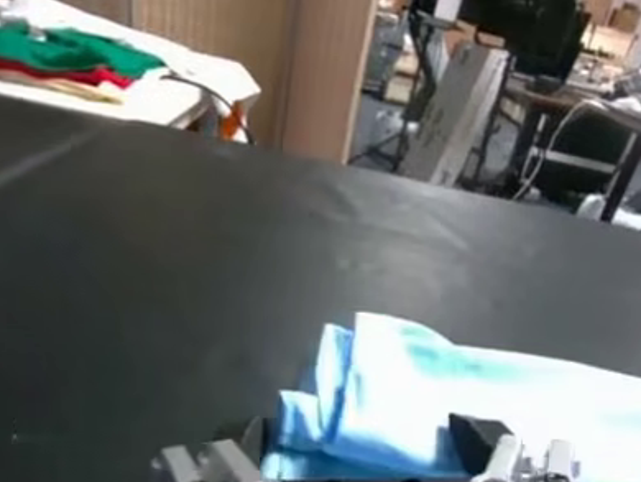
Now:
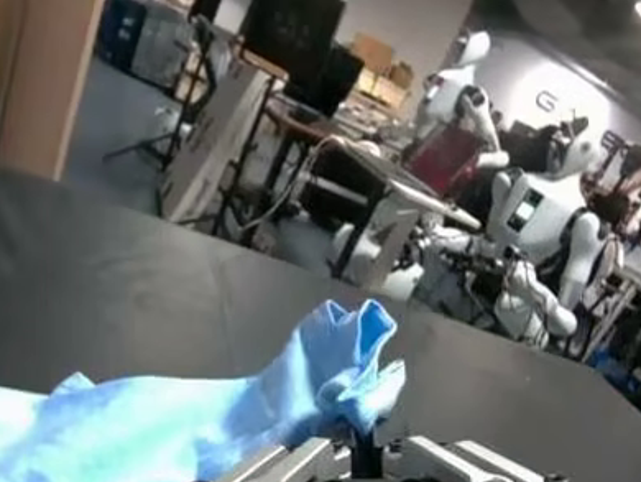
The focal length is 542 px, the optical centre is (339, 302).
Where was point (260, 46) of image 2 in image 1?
[493, 25]
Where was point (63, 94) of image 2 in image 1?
[342, 113]
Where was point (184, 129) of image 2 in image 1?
[410, 126]
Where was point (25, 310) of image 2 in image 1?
[513, 297]
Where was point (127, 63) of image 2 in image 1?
hidden
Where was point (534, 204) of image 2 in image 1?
out of view
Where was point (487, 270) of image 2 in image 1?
out of view
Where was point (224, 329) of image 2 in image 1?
out of view
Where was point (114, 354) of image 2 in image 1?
[603, 332]
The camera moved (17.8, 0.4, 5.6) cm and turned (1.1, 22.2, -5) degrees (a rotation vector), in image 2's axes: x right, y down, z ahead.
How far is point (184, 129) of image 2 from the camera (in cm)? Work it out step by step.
Same point in image 1: (410, 126)
Lens distortion: small
With the camera's turn undone = (410, 126) rotated by (-1.1, -22.2, 5) degrees = (212, 132)
Shift in x = 212 - 184 = 28 px
Pixels from centre = 212 - 339 = -127 px
Depth = (focal length × move right - pixels from centre × move ahead) / shift = (542 × 17.8 - (-127) × 5.6) / 28 = (9647.6 - (-711.2)) / 28 = 10358.8 / 28 = 370.0 cm
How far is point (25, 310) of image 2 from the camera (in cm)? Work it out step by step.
Same point in image 1: (513, 297)
Lens distortion: small
With the camera's turn undone = (513, 297) rotated by (-1.1, -22.2, 5) degrees = (297, 313)
Shift in x = 297 - 25 = 272 px
Pixels from centre = 297 - 339 = -42 px
Depth = (focal length × move right - pixels from centre × move ahead) / shift = (542 × 17.8 - (-42) × 5.6) / 272 = (9647.6 - (-235.2)) / 272 = 9882.8 / 272 = 36.3 cm
